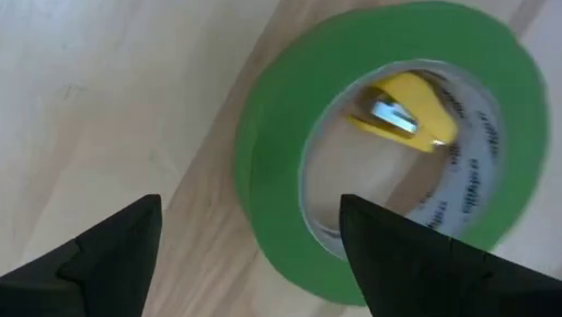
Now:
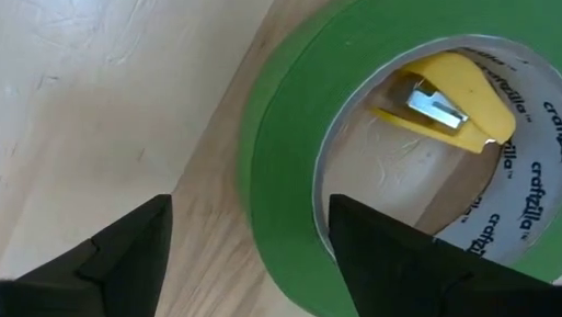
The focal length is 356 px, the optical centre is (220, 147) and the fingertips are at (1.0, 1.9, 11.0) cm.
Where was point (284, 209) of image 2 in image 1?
[276, 200]
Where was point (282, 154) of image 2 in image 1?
[274, 153]
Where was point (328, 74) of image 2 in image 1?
[311, 88]
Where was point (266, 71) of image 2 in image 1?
[261, 83]
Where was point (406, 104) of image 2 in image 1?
[373, 113]
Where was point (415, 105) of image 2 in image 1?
[380, 114]
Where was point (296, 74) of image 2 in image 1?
[287, 86]
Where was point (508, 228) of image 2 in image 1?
[454, 213]
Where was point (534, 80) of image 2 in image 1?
[471, 96]
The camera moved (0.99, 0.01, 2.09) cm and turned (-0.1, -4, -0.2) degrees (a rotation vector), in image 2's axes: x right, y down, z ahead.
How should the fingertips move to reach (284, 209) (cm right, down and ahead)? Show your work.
Match in image 1: (276, 200)
Lens distortion: small
With the camera's turn undone = (276, 200) rotated by (0.1, 4, 0.2) degrees = (302, 200)
Disparity in x = 302 − 284 = 18 px
Pixels from centre = 302 − 220 = 82 px
Depth = (focal length × move right − pixels from centre × move ahead) ÷ disparity = (356 × 0.99 − 82 × 2.09) ÷ 18 = (352.44 − 171.38) ÷ 18 = 181.06 ÷ 18 = 10.1 cm
Right of the camera = (x − centre x) × depth ÷ focal length = (284 − 220) × 10.1 ÷ 356 = 1.8 cm
Down from the camera = (y − centre y) × depth ÷ focal length = (209 − 147) × 10.1 ÷ 356 = 1.8 cm
From the fingertips = (right, down, depth) − fingertips = (1.8, 1.8, 10.1) − (1.0, 1.9, 11.0) = (0.8, -0.1, -0.9) cm
Between the fingers? yes
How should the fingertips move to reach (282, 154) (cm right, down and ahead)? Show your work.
Match in image 1: (274, 153)
Lens distortion: small
With the camera's turn undone = (274, 153) rotated by (0.1, 4, 0.2) degrees = (300, 153)
Disparity in x = 300 − 282 = 18 px
Pixels from centre = 300 − 220 = 80 px
Depth = (focal length × move right − pixels from centre × move ahead) ÷ disparity = (356 × 0.99 − 80 × 2.09) ÷ 18 = (352.44 − 167.2) ÷ 18 = 185.24 ÷ 18 = 10.3 cm
Right of the camera = (x − centre x) × depth ÷ focal length = (282 − 220) × 10.3 ÷ 356 = 1.8 cm
Down from the camera = (y − centre y) × depth ÷ focal length = (154 − 147) × 10.3 ÷ 356 = 0.2 cm
From the fingertips = (right, down, depth) − fingertips = (1.8, 0.2, 10.3) − (1.0, 1.9, 11.0) = (0.8, -1.7, -0.7) cm
Between the fingers? no
